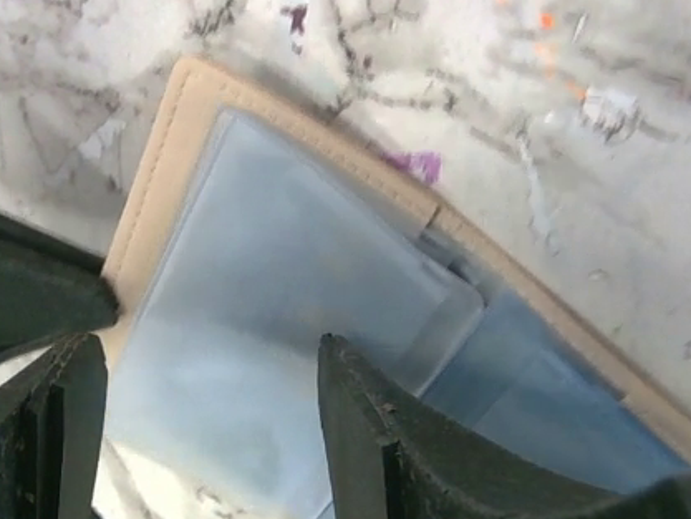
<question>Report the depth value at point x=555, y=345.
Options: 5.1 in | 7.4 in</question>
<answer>5.1 in</answer>
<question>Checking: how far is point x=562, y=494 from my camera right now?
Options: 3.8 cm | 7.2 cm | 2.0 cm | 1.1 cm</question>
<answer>7.2 cm</answer>
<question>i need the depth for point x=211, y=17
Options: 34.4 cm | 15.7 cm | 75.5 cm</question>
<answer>15.7 cm</answer>
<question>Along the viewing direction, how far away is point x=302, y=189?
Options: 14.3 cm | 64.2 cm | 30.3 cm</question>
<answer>14.3 cm</answer>
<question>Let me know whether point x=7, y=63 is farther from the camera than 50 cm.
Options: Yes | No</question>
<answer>No</answer>
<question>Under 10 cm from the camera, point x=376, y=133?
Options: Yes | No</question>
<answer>No</answer>
